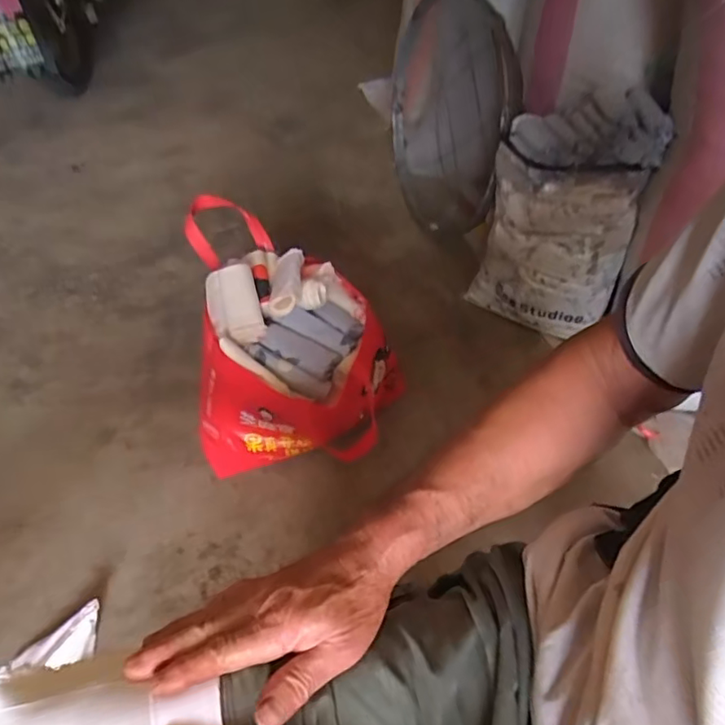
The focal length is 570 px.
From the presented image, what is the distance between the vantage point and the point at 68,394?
3.692 ft

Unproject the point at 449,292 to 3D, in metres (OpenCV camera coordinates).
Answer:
(0.181, -0.145, 1.200)

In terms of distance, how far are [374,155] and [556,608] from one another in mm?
1548

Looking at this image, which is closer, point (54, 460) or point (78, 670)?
point (78, 670)

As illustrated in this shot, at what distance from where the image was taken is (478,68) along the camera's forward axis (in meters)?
1.153

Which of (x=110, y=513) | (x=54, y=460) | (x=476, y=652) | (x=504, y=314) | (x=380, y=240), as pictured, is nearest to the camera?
(x=476, y=652)

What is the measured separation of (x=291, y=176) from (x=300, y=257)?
78.9 centimetres

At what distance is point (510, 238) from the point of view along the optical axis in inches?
40.54

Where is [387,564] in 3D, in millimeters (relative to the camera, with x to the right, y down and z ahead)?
(17, 136, 387)

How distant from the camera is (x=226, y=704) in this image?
0.357 meters

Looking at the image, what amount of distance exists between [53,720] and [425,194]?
52.35 inches

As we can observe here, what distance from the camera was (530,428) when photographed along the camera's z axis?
417 mm

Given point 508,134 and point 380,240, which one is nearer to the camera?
point 508,134

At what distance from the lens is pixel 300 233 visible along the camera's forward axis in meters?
1.462

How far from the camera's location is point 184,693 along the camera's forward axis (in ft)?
1.176

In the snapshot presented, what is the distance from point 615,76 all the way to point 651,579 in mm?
916

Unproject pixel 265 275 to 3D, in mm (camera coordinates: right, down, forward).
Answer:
(-165, -147, 975)

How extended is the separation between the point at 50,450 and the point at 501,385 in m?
0.855

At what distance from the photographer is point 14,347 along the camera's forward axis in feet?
4.034

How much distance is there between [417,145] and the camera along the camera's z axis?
5.001 feet

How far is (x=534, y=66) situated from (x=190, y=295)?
877 millimetres

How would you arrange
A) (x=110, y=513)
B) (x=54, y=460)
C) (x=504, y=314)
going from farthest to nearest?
1. (x=504, y=314)
2. (x=54, y=460)
3. (x=110, y=513)

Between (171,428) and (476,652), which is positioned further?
(171,428)
